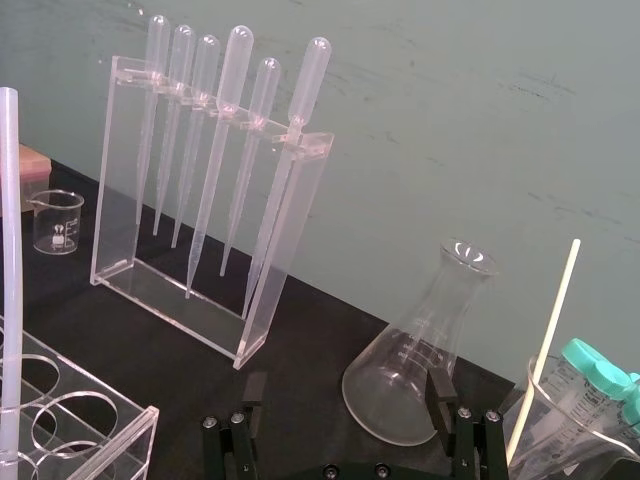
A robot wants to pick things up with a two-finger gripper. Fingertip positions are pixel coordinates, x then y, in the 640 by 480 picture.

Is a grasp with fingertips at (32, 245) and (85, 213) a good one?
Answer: Yes

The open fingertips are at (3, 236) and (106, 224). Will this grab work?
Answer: Yes

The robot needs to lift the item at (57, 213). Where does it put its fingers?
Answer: [[16, 225], [94, 227]]

